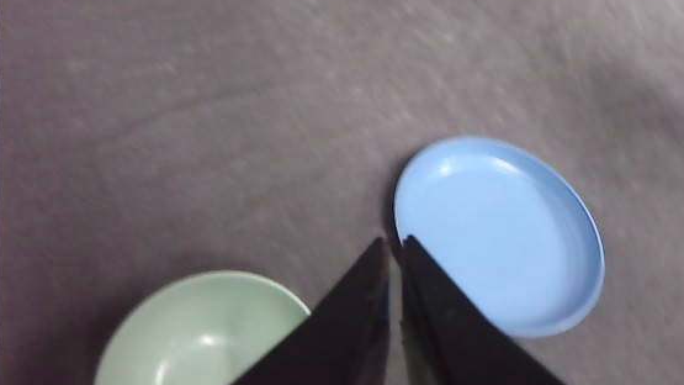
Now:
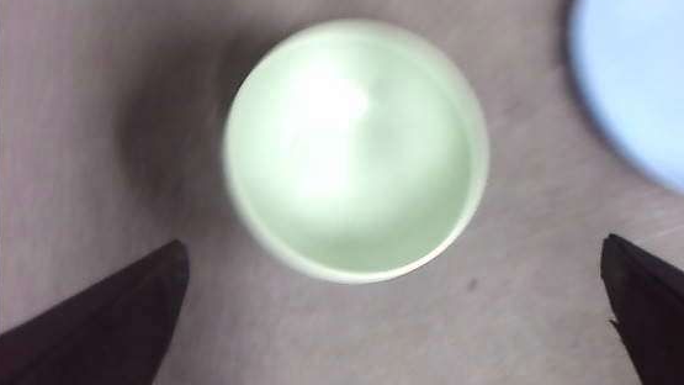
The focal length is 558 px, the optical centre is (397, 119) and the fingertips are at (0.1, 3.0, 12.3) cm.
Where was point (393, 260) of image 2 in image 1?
out of view
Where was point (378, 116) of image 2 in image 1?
[238, 350]
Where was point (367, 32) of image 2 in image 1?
[217, 280]
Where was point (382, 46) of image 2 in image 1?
[231, 289]
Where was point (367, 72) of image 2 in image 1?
[221, 314]
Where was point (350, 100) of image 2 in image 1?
[210, 342]
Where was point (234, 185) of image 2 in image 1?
out of view
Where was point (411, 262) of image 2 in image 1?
out of view
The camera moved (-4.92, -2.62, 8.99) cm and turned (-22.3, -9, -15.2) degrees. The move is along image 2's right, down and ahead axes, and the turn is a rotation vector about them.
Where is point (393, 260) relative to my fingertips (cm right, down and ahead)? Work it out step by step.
Same point in image 1: out of view, so can't triangulate
Depth by eye ≈ 29.2 cm
Right of the camera = (x - centre x) × depth / focal length = (393 - 397) × 29.2 / 558 = -0.2 cm
Down from the camera = (y - centre y) × depth / focal length = (260 - 119) × 29.2 / 558 = 7.4 cm
Offset = (right, down, depth) - fingertips = (-0.2, 7.4, 29.2) - (0.1, 3.0, 12.3) = (-0.3, 4.4, 16.9) cm
Between the fingers? no
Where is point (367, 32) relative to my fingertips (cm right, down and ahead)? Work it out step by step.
Same point in image 1: (217, 280)
Lens distortion: small
With the camera's turn undone = (217, 280) rotated by (22.3, 9, 15.2) degrees = (307, 20)
Shift in x = 307 - 367 = -60 px
Pixels from centre = 307 - 397 = -90 px
Depth = (focal length × move right - pixels from centre × move ahead) / shift = (558 × (-4.92) - (-90) × 8.99) / (-60) = (-2745.36 - (-809.1)) / (-60) = -1936.26 / (-60) = 32.3 cm
Right of the camera = (x - centre x) × depth / focal length = (367 - 397) × 32.3 / 558 = -1.7 cm
Down from the camera = (y - centre y) × depth / focal length = (32 - 119) × 32.3 / 558 = -5.0 cm
Offset = (right, down, depth) - fingertips = (-1.7, -5.0, 32.3) - (0.1, 3.0, 12.3) = (-1.8, -8.0, 20.0) cm
Between the fingers? no
